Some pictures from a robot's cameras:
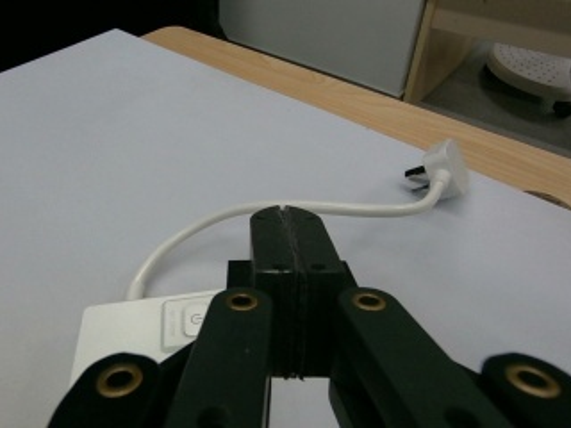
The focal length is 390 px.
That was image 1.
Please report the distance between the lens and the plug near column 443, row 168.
26.6 cm.
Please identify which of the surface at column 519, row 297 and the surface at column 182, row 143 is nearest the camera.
The surface at column 519, row 297.
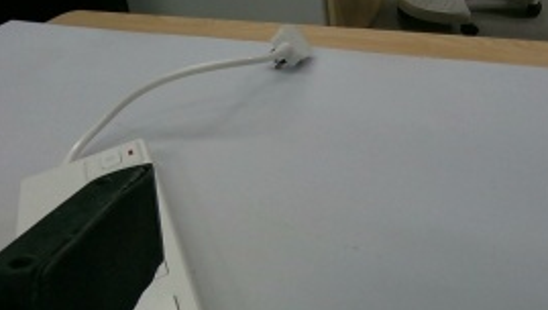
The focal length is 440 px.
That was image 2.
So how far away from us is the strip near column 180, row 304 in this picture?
21.4 cm.
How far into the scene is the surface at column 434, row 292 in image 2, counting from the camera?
21.6 cm.
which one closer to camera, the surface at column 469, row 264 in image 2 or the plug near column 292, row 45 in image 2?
The surface at column 469, row 264 in image 2.
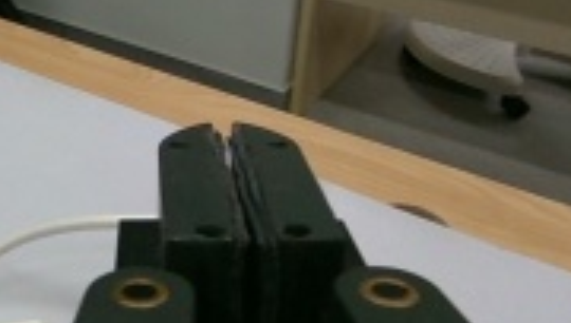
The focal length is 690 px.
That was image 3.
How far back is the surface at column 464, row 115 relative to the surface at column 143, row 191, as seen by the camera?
138.9 cm.
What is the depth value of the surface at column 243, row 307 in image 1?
6.8 cm.
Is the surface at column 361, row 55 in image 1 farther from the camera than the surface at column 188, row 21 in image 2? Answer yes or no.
Yes.
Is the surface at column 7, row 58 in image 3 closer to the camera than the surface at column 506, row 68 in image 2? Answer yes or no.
No.
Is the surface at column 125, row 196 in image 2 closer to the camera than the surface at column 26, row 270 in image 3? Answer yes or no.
Yes.
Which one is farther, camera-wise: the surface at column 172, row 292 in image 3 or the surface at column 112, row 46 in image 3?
The surface at column 112, row 46 in image 3.
